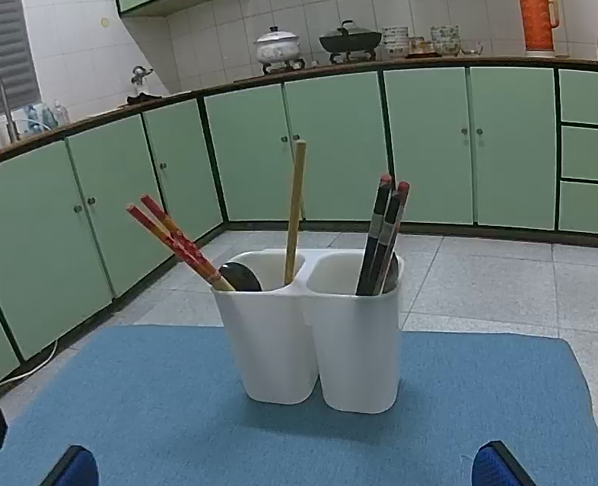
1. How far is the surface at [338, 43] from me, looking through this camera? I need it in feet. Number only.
6.8
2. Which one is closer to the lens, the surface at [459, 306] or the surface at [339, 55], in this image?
surface at [459, 306]
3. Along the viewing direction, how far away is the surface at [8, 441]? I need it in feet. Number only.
1.3
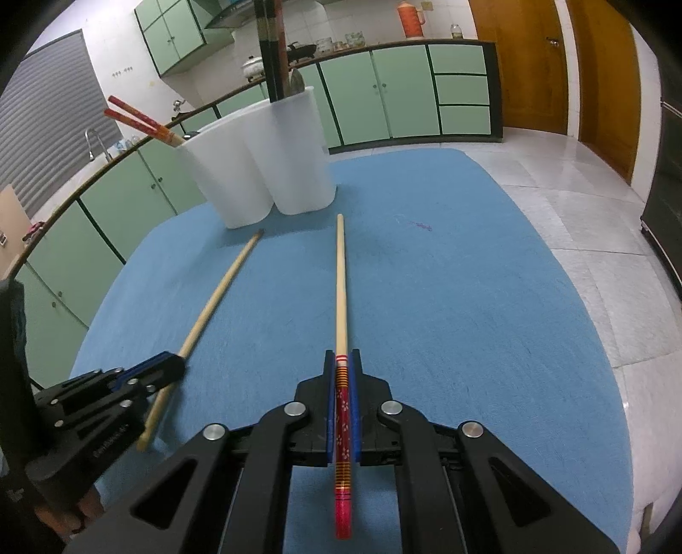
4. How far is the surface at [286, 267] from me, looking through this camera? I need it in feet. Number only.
0.7
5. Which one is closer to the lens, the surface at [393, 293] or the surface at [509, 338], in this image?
surface at [509, 338]
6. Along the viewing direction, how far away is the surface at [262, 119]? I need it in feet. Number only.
0.6
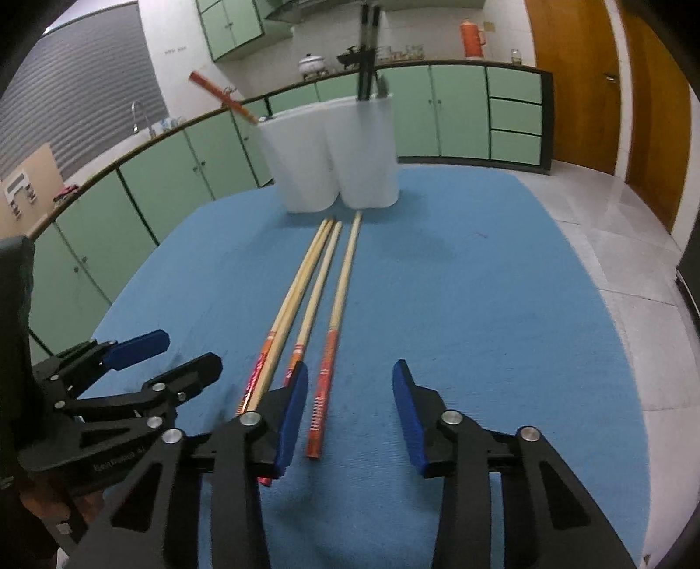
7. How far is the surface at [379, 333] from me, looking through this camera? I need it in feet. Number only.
0.5
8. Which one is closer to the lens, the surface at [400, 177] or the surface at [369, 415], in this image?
surface at [369, 415]
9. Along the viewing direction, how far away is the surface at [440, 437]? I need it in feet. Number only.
0.2
